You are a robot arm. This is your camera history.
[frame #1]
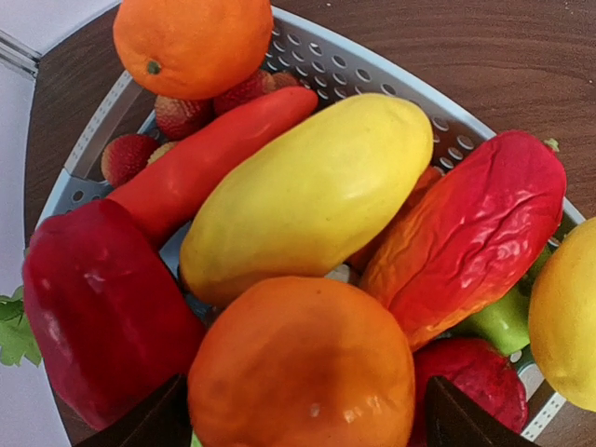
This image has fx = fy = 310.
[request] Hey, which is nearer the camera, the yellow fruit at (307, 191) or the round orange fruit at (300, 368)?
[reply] the round orange fruit
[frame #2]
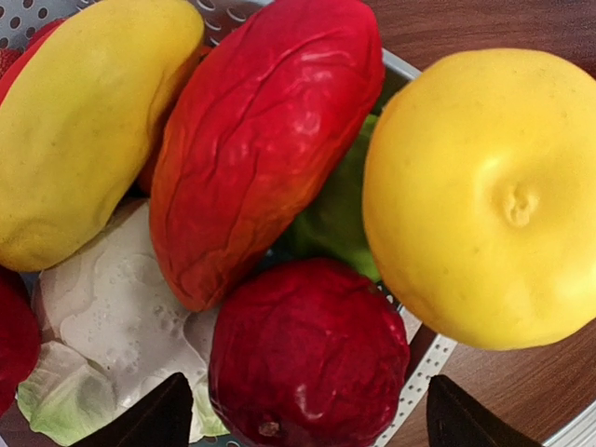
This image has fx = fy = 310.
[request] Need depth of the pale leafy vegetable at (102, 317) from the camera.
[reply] about 10.2 cm
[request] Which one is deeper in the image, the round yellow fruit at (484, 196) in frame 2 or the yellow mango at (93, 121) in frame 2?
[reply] the yellow mango
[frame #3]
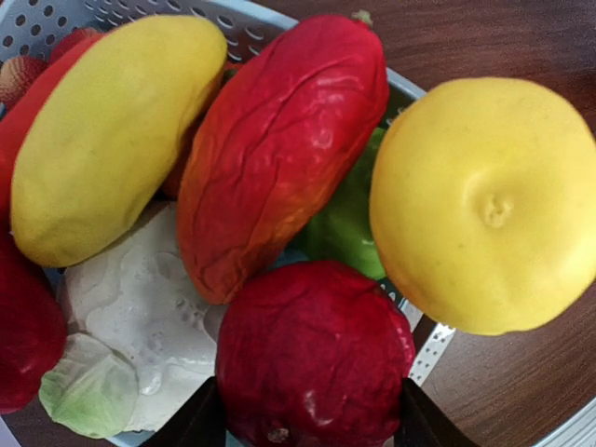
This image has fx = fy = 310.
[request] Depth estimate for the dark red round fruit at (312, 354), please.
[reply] about 7.4 cm
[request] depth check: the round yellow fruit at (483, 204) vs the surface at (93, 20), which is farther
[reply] the surface at (93, 20)
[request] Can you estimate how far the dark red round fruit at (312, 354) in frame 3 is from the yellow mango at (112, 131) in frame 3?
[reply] about 8.5 cm
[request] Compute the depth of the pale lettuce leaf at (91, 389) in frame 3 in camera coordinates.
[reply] about 10.1 cm
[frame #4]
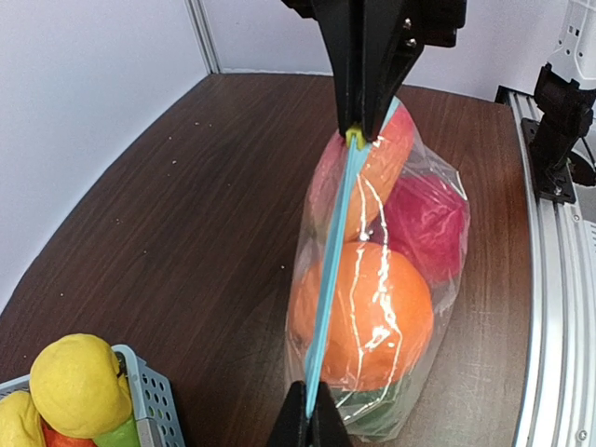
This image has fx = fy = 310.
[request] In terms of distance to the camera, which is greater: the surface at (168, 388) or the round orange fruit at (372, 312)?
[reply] the surface at (168, 388)
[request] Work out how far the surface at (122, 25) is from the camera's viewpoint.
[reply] about 47.0 cm
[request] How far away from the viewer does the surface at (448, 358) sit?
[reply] about 25.4 cm
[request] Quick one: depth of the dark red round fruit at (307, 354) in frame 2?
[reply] about 7.7 cm
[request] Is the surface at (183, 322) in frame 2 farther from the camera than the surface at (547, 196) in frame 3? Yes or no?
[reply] yes
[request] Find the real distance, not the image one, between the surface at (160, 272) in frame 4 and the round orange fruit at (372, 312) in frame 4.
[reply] about 30.5 cm
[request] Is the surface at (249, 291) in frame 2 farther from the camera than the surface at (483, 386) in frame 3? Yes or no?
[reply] no
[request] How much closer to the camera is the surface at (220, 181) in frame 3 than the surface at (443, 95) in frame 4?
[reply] 43.4 cm
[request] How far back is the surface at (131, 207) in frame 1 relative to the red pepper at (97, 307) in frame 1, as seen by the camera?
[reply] about 4.1 cm
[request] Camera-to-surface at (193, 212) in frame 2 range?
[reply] about 8.0 cm
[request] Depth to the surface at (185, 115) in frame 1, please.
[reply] about 15.5 cm
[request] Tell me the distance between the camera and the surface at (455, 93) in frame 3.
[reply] about 6.0 cm
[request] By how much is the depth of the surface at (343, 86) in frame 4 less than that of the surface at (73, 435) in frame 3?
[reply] 6.3 cm
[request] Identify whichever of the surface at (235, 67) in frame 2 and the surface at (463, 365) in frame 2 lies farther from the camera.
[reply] the surface at (463, 365) in frame 2
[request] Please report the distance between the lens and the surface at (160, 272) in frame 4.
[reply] about 35.4 cm
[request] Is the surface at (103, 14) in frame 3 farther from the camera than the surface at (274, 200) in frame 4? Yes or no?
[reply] no
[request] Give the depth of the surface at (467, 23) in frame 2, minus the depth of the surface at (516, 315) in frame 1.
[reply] 5.7 cm
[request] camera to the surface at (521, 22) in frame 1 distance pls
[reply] about 19.4 cm
